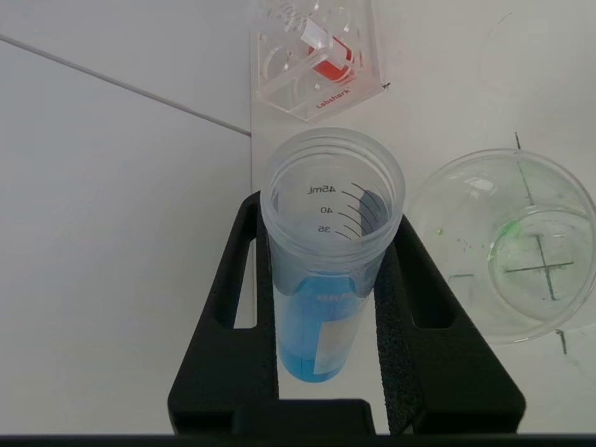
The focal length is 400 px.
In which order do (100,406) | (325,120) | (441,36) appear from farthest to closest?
(325,120) → (441,36) → (100,406)

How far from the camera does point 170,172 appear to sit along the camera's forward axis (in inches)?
15.09

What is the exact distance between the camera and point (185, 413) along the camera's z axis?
6.5 cm

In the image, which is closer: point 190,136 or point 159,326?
point 159,326

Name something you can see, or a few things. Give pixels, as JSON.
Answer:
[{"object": "beaker", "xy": [518, 248]}]

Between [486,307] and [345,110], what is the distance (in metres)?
0.217

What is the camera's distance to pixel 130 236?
34.0 centimetres

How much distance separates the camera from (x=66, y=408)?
0.913 feet

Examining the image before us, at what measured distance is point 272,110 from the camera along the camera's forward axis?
0.458m

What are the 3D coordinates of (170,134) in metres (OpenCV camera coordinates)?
(-0.127, -0.088, 0.393)

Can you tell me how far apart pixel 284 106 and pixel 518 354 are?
0.878ft

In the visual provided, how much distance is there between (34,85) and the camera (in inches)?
12.29

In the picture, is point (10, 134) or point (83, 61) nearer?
point (10, 134)

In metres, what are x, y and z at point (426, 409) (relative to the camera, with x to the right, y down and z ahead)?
(0.020, 0.030, 0.064)

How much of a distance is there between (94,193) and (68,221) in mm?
32

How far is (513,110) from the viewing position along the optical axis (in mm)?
284

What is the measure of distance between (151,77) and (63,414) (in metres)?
0.301

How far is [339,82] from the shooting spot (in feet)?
1.133
